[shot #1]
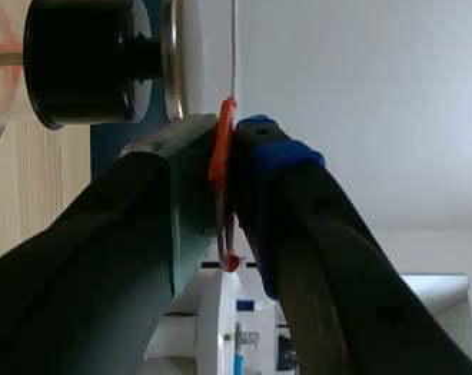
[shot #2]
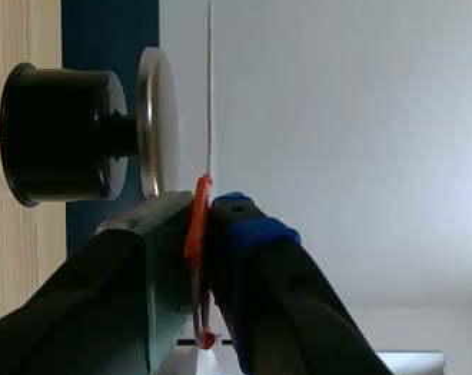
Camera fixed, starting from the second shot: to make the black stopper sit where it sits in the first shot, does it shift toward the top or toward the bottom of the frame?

toward the top

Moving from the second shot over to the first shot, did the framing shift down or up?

down

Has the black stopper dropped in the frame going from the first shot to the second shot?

yes

